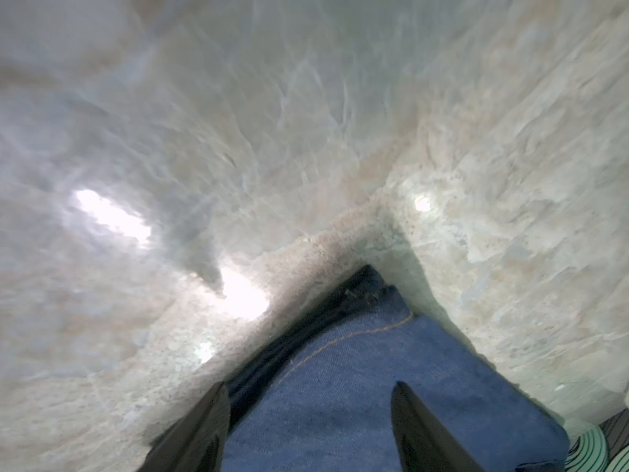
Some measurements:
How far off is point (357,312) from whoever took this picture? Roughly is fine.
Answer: About 5 in from the camera.
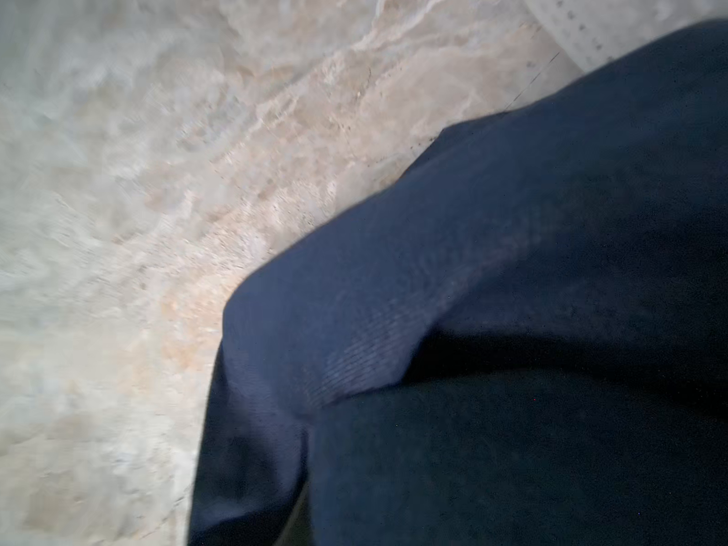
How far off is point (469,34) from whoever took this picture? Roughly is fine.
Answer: About 9 in from the camera.
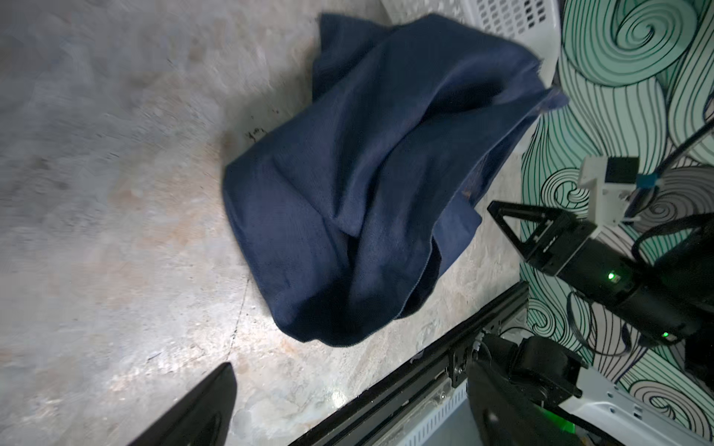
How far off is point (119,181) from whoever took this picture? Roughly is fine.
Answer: About 7 in from the camera.
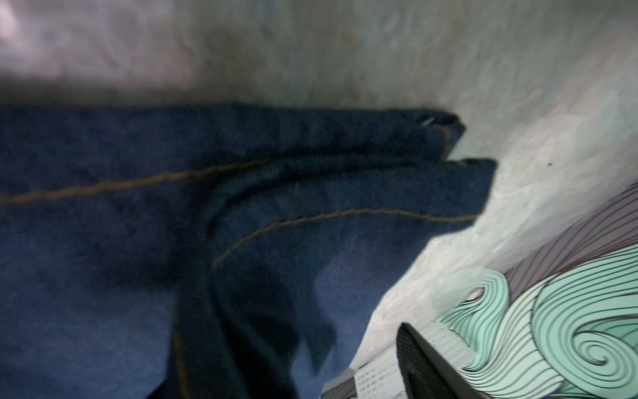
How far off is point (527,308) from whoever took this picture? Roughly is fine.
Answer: About 20 in from the camera.
